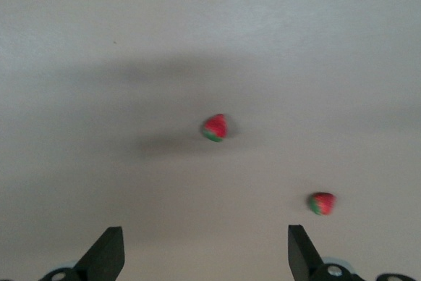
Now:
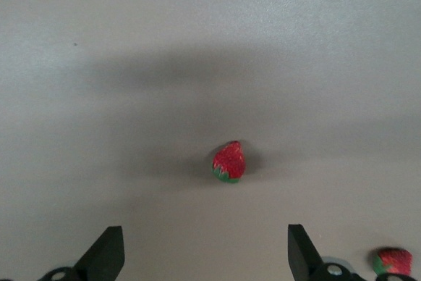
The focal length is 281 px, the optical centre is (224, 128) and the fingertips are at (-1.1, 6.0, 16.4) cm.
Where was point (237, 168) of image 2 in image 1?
[222, 131]
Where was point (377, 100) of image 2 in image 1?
[315, 91]
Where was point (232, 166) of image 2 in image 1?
[218, 130]
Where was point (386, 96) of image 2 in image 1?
[321, 88]
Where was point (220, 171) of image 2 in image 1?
[209, 132]
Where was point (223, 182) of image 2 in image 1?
[211, 140]
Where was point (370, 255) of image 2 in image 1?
[308, 197]
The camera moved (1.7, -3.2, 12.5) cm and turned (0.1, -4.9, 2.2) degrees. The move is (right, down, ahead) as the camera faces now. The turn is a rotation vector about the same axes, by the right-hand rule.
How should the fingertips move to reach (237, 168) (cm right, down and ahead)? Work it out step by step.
In image 1: (222, 131)
Lens distortion: small
Corrected for the turn = (222, 131) rotated by (-0.1, 4.9, -2.2) degrees = (246, 131)
Parallax in y = 131 - 168 = -37 px
Pixels from centre = 131 - 128 = 3 px
Depth = (focal length * move down - pixels from centre * move ahead) / parallax = (281 * (-3.2) - 3 * 12.5) / (-37) = (-899.2 - 37.5) / (-37) = -936.7 / (-37) = 25.3 cm
Right of the camera = (x - centre x) * depth / focal length = (237 - 224) * 25.3 / 281 = 1.2 cm
Down from the camera = (y - centre y) * depth / focal length = (168 - 128) * 25.3 / 281 = 3.6 cm
Offset = (right, down, depth) - fingertips = (1.2, 3.6, 25.3) - (-1.1, 6.0, 16.4) = (2.3, -2.4, 8.9) cm
If I closed now, would that point be between the fingertips? no
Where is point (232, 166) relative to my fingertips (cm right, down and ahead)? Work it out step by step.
In image 1: (218, 130)
Lens distortion: small
Corrected for the turn = (218, 130) rotated by (-0.1, 4.9, -2.2) degrees = (242, 130)
Parallax in y = 130 - 166 = -36 px
Pixels from centre = 130 - 128 = 2 px
Depth = (focal length * move down - pixels from centre * move ahead) / parallax = (281 * (-3.2) - 2 * 12.5) / (-36) = (-899.2 - 25) / (-36) = -924.2 / (-36) = 25.7 cm
Right of the camera = (x - centre x) * depth / focal length = (232 - 224) * 25.7 / 281 = 0.7 cm
Down from the camera = (y - centre y) * depth / focal length = (166 - 128) * 25.7 / 281 = 3.5 cm
Offset = (right, down, depth) - fingertips = (0.7, 3.5, 25.7) - (-1.1, 6.0, 16.4) = (1.8, -2.5, 9.3) cm
If I closed now, would that point be between the fingertips? no
